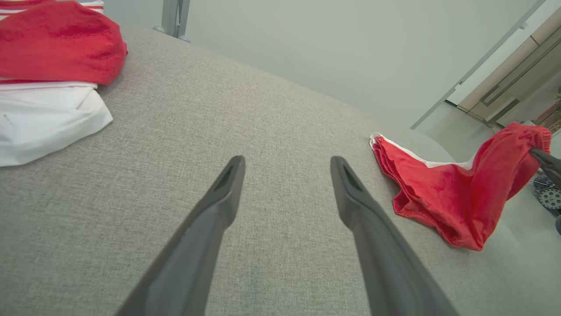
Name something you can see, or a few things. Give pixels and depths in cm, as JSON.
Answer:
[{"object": "pale wall", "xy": [307, 43], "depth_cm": 62.5}]

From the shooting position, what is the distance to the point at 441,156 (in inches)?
19.29

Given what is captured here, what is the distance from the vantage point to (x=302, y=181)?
0.729ft

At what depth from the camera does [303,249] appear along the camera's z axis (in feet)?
0.589

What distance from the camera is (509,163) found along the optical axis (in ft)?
0.836

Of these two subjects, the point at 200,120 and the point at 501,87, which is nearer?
the point at 200,120

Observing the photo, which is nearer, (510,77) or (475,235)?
(475,235)

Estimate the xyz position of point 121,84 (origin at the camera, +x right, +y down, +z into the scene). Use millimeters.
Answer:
(-158, -66, 208)

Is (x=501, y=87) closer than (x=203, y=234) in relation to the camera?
No

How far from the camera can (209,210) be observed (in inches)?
2.76

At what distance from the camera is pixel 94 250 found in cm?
12.4

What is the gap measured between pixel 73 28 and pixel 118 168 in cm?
12.8

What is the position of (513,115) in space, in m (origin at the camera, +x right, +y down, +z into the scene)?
(3.222, -0.486, 2.787)

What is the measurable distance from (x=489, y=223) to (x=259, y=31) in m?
0.634

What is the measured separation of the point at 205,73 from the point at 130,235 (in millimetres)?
220

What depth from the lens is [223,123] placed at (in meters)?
0.229

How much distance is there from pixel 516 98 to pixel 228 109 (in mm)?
4061

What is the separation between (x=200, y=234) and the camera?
6.4 cm
